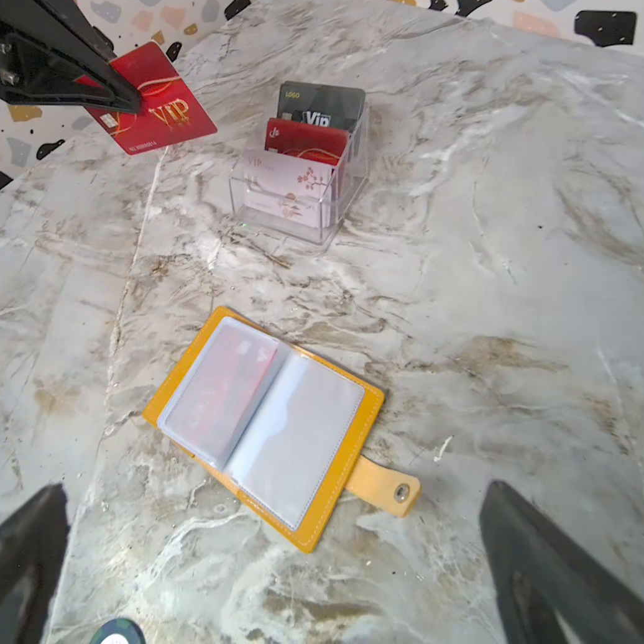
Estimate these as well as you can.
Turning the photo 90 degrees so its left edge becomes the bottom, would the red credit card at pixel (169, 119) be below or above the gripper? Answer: Below.
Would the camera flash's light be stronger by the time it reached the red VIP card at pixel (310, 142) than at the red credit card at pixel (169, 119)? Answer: No.
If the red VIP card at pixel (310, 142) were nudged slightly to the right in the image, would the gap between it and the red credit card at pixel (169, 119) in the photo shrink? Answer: No.
